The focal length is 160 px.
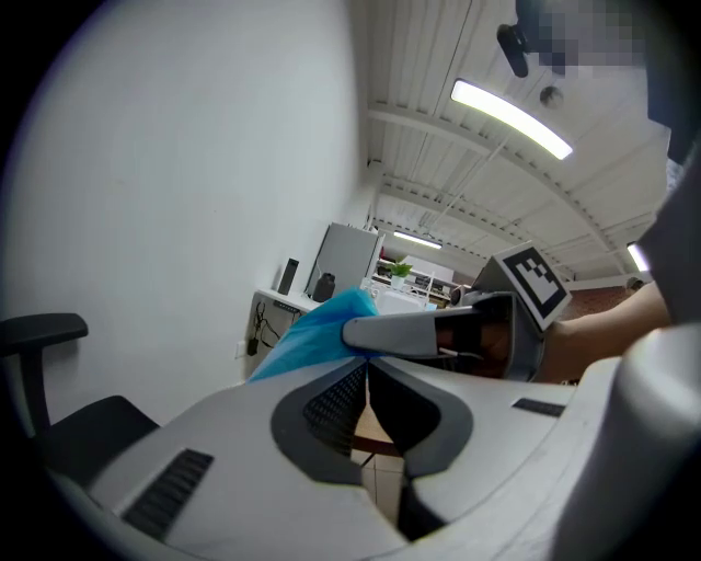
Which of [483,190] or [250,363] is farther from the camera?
[483,190]

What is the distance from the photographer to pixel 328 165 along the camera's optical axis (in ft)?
3.663

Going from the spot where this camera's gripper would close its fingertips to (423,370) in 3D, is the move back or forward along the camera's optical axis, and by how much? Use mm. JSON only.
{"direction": "back", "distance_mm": 29}

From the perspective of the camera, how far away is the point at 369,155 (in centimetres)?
214.7

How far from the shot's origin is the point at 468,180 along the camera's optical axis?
189.7 cm

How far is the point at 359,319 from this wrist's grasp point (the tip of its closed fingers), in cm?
2.6

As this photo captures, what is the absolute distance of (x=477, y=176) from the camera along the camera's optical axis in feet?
5.963

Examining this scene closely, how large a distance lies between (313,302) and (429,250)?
380.2cm

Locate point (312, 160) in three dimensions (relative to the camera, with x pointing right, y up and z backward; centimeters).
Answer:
(-32.2, 73.1, -90.2)

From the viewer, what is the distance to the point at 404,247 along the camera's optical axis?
13.694 ft

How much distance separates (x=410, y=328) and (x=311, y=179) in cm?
116.5

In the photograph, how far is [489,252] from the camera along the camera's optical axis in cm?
360.1

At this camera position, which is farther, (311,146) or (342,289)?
(342,289)

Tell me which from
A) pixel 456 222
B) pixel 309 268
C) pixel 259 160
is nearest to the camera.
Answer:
pixel 259 160

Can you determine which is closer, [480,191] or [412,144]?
[412,144]

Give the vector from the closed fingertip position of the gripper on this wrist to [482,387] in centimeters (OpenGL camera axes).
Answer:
(4.3, 0.5, 5.7)

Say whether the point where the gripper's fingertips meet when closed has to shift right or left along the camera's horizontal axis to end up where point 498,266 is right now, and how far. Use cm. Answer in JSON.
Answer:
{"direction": "right", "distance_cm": 9.2}

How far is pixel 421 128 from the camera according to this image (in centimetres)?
132.8

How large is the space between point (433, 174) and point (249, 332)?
111.06 inches

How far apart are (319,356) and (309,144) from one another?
1.111 m

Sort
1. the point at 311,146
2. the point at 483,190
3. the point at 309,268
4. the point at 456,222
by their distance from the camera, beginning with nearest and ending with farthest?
the point at 311,146
the point at 309,268
the point at 483,190
the point at 456,222

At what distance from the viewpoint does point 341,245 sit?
5.017 ft

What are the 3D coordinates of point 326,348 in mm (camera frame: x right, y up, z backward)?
(-29, -58, -122)

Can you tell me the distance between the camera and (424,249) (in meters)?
4.130

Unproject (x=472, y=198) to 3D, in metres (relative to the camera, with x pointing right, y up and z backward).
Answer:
(1.787, 1.250, -2.271)

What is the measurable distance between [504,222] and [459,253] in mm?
1656

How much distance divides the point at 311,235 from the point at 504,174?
2.487 metres
